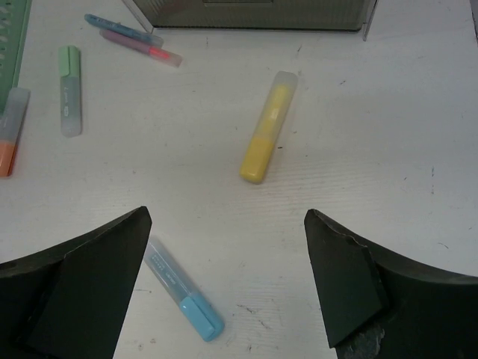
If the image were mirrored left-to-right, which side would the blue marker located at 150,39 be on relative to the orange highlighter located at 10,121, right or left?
Left.
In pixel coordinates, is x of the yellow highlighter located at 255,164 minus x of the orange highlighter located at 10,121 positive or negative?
Positive.
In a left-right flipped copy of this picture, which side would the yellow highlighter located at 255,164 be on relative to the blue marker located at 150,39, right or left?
Left.
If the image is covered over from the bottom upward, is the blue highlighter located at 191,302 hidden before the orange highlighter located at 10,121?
Yes.
